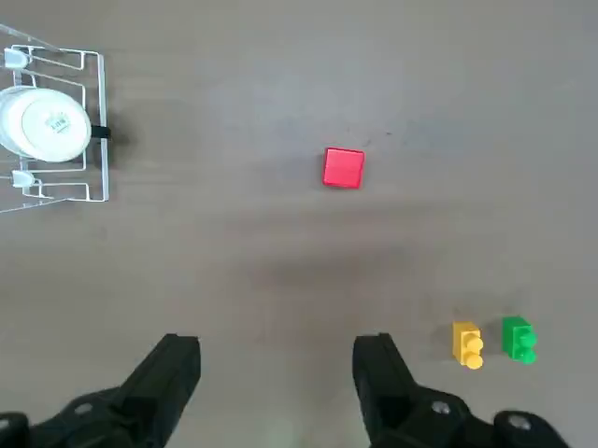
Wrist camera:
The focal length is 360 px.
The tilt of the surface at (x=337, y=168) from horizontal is 15 deg.
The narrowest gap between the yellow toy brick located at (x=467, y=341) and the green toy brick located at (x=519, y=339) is 4.9 cm.
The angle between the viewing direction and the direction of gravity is 11 deg.
